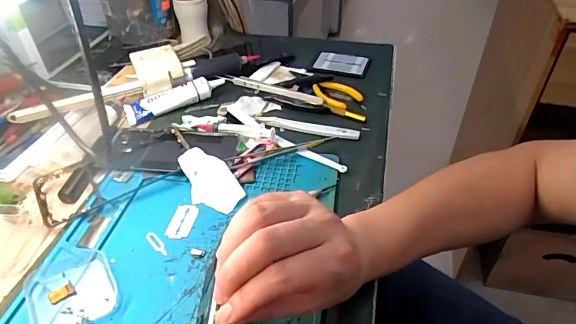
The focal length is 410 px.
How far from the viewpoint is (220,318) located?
0.822ft

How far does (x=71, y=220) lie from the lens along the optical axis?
15.80 inches

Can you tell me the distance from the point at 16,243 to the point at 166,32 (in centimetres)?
41.4

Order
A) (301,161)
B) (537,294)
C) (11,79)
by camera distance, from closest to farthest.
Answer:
(301,161) < (11,79) < (537,294)

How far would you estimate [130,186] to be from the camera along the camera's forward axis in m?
0.435

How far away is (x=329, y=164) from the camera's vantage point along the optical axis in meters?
0.456

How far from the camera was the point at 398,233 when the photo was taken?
1.100ft

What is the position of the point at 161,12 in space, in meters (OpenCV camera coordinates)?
(-0.199, -0.234, 0.649)

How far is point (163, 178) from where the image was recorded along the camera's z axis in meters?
0.443

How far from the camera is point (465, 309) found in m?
0.590

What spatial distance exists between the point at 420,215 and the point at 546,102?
1.978 ft

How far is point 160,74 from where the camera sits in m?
0.549

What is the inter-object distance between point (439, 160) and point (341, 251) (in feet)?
6.297

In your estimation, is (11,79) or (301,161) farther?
(11,79)

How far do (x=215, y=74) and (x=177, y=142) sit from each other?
0.469 feet

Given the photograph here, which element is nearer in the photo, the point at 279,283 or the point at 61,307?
the point at 279,283

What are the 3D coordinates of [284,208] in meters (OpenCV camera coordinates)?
(-0.002, 0.030, 0.269)

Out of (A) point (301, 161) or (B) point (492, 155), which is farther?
(A) point (301, 161)

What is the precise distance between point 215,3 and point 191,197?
405 millimetres

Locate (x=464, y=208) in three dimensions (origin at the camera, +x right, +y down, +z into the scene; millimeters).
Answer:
(155, 41, 362)

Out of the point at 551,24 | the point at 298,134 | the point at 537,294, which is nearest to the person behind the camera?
the point at 298,134

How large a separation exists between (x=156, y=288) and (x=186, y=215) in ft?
0.263

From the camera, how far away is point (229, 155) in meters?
0.457
